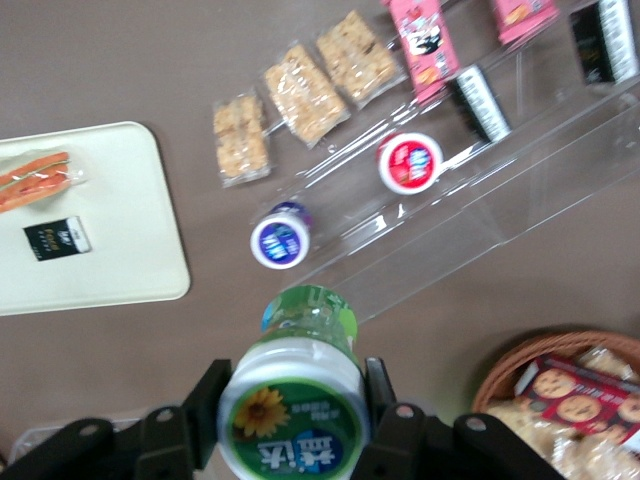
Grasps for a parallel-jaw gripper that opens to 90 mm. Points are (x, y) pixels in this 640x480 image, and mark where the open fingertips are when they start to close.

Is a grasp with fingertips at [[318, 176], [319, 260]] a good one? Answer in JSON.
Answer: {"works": false, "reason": "slips"}

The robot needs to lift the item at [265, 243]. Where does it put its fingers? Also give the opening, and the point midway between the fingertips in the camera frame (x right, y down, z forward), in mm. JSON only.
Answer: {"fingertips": [[253, 216], [316, 253]], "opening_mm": 77, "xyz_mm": [-42, -6, 411]}

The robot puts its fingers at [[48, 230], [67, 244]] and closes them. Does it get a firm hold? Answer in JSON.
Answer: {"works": false, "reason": "too_narrow"}

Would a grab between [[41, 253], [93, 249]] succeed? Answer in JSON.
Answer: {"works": true}

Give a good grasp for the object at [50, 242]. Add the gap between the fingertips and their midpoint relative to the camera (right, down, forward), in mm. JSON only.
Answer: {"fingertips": [[33, 217], [82, 257]], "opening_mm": 89, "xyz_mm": [-402, -4, 577]}

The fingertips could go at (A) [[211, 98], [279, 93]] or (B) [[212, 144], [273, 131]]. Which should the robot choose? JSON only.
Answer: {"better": "B", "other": "slips"}

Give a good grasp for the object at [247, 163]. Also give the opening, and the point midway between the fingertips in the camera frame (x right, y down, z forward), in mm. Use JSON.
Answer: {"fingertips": [[211, 144], [274, 132]], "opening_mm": 85, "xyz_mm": [-106, -132, 498]}

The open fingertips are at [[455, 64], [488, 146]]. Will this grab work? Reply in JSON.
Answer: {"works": true}

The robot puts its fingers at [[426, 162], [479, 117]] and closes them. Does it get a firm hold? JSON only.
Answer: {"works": false, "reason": "finger_hits_object"}

